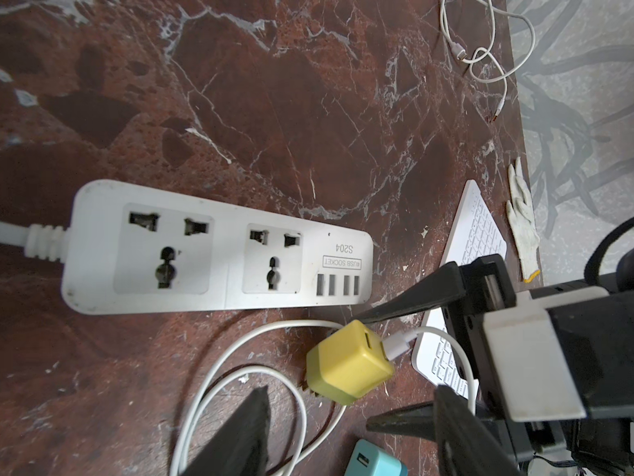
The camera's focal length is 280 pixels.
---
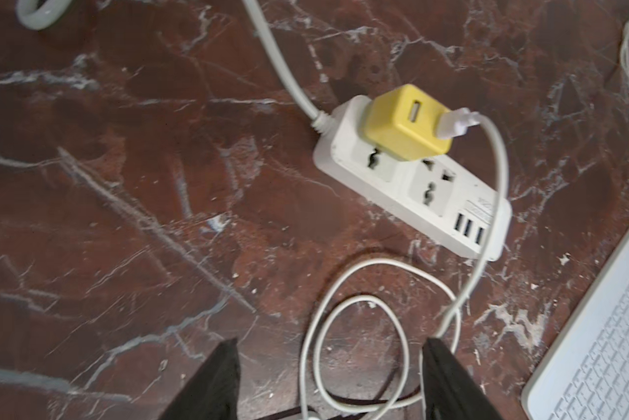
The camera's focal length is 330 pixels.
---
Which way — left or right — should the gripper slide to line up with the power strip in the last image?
Right
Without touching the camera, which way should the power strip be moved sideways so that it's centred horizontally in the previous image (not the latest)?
Right
